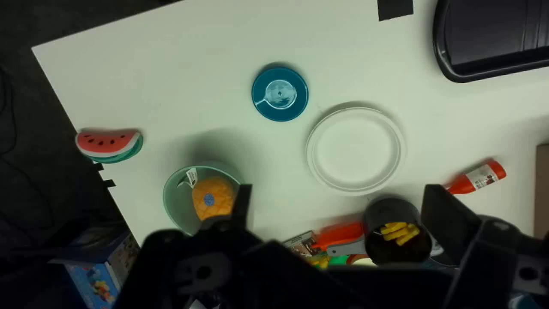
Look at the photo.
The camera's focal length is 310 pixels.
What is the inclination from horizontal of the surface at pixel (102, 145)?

55°

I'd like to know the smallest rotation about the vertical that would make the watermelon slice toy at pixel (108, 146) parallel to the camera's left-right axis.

2°

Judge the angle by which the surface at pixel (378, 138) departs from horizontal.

2°

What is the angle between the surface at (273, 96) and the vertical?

88°

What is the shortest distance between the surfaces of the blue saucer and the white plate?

4 centimeters

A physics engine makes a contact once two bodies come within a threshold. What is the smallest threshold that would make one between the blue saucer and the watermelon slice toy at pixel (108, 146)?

23 centimeters

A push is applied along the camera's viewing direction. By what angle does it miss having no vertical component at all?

63°

